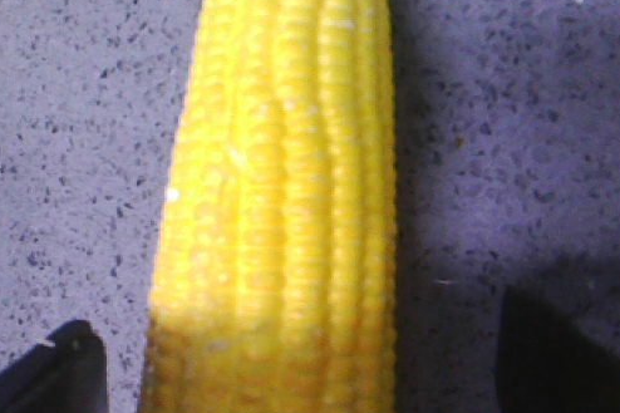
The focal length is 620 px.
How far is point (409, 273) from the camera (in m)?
0.145
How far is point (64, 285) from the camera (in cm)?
17.8
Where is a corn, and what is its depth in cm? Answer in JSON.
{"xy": [265, 409], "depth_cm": 10.4}
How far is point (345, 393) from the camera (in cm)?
10.8
